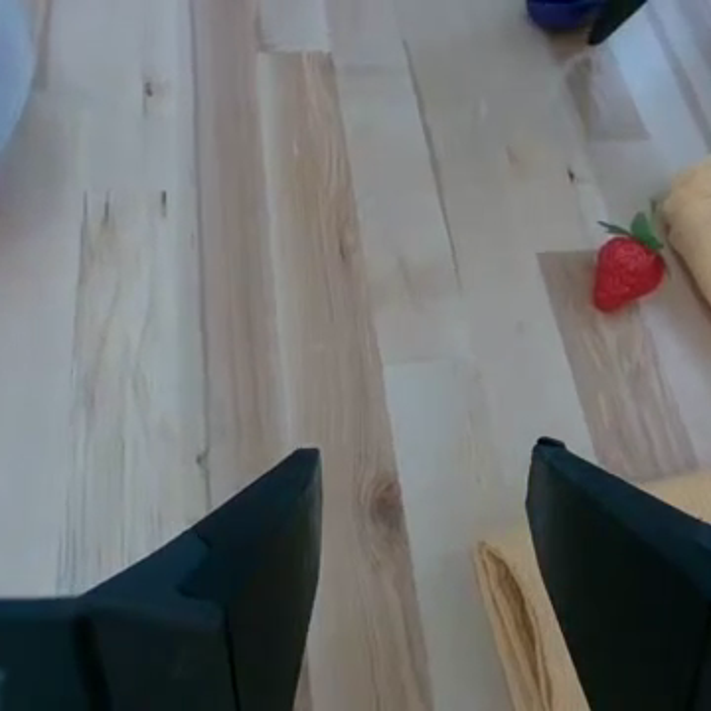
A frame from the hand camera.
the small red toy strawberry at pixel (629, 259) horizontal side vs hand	right
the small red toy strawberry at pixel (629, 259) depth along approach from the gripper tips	7.7 inches
